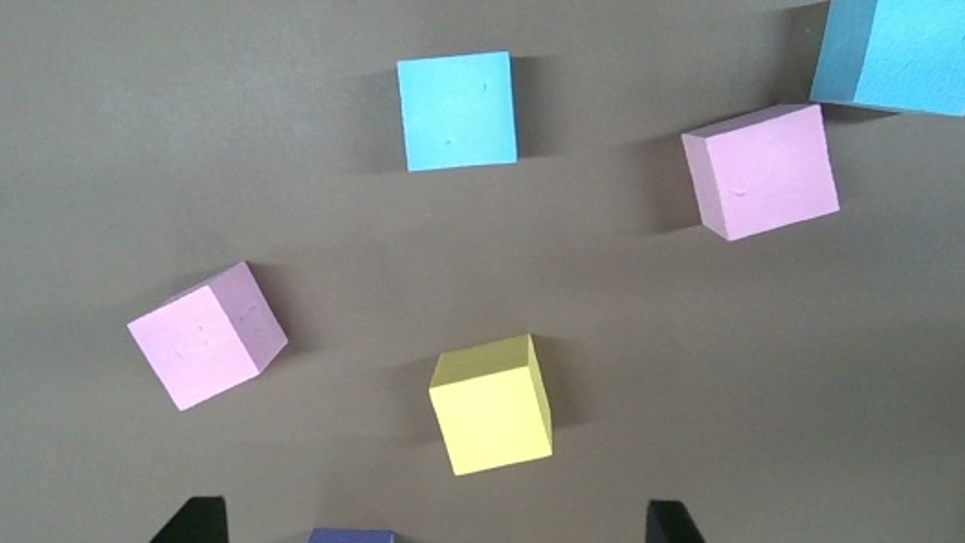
Query: Is the pink block at (211,338) in the direction the gripper goes when it moves right in the camera image?
Result: no
Query: Would the yellow cube at (488,400) have a bigger row number than the light blue block at (457,98) in an image array where row 0 is the top?
Result: yes
Query: If this photo were mirrored horizontally, which would appear on the left, the yellow cube at (488,400) or the pink block at (211,338)?
Result: the yellow cube
